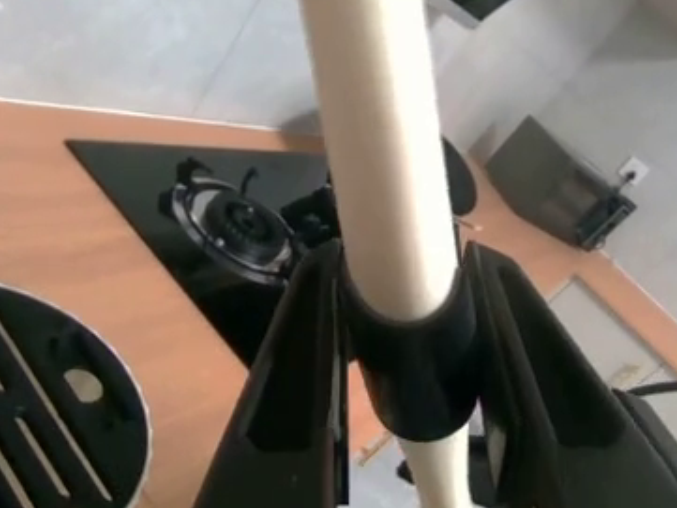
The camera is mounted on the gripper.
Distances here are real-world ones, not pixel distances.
Tell me the distance between the spot at (269, 74) and the spot at (47, 467). Reply in plain English.
Answer: The direct distance between the spot at (269, 74) and the spot at (47, 467) works out to 947 millimeters.
What's nearer the camera in this picture, the spot at (207, 407) or the spot at (190, 85)? Reply in plain English.
Answer: Of the spot at (207, 407) and the spot at (190, 85), the lower depth value goes to the spot at (207, 407).
Is the spot at (269, 74) located more distant from the camera compared to the spot at (610, 312)?
Answer: No.
